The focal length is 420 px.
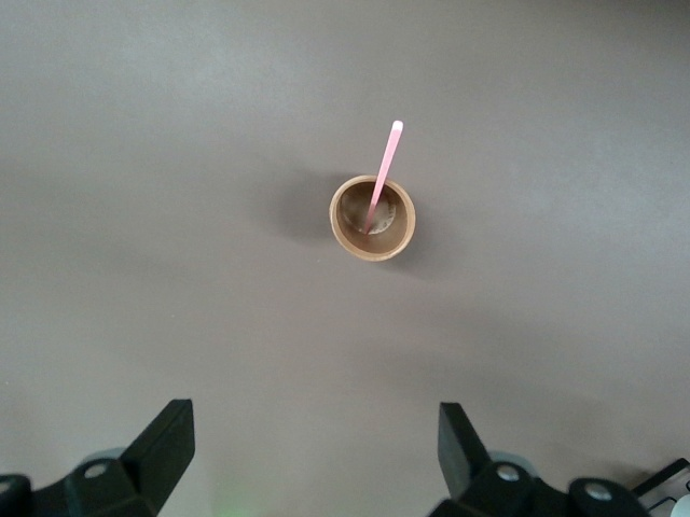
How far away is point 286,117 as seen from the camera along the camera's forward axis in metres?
0.498

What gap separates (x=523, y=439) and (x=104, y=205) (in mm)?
649

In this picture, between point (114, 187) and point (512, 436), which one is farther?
point (512, 436)

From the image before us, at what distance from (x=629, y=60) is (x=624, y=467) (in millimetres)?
543

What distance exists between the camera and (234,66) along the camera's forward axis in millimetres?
487

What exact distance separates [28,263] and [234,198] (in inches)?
11.63

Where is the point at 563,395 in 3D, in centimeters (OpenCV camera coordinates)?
(29.6, 18.6, 56.8)

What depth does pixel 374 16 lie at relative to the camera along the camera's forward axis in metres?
0.470

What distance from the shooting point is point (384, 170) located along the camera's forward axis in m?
0.357

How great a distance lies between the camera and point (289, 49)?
481 mm

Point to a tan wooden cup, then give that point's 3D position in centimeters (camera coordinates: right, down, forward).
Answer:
[343,233], at (-0.4, -2.7, 41.5)

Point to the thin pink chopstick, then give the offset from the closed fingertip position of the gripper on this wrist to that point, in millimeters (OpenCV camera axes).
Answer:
(383, 173), offset (42, -135, 200)

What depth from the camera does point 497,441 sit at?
58.7cm

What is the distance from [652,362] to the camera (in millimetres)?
553

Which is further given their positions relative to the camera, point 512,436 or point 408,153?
point 512,436

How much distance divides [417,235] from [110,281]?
1.341ft

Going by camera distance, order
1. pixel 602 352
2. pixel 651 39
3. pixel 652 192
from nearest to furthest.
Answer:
pixel 651 39, pixel 652 192, pixel 602 352

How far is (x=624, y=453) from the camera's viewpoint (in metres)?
0.585

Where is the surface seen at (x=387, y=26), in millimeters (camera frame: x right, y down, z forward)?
(45, -267, 472)
